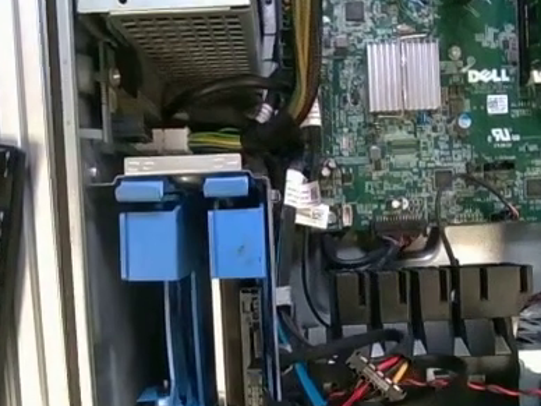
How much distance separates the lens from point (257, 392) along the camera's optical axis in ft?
0.699

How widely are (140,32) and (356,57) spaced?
0.167 m

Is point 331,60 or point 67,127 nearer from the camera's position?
point 67,127

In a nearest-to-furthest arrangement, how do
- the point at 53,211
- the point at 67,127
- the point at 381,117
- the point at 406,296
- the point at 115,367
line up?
1. the point at 67,127
2. the point at 115,367
3. the point at 406,296
4. the point at 381,117
5. the point at 53,211

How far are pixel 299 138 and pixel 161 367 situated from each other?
5.58 inches

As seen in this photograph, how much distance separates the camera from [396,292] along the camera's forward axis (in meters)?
0.271

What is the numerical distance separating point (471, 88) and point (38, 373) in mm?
344

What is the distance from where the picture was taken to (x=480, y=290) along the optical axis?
0.274 m

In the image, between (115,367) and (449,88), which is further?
(449,88)

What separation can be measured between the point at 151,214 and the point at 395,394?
136 millimetres

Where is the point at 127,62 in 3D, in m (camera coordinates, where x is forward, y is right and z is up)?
(0.240, -0.060, 0.059)

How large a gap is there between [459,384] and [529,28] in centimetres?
22.2

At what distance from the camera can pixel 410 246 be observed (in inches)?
13.92

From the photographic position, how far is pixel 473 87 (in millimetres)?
350

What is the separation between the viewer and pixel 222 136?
281 mm

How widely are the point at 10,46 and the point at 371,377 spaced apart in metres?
0.316

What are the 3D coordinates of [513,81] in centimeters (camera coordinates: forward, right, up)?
(35.0, 15.4, 7.6)

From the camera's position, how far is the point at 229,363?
21.6 centimetres

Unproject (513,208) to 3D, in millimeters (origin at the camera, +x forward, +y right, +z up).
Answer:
(329, 147, -3)

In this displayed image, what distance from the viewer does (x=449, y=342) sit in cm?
26.5

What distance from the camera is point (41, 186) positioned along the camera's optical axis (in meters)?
0.374

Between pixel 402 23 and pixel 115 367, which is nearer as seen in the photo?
pixel 115 367

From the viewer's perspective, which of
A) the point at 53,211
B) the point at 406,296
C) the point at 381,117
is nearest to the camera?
the point at 406,296
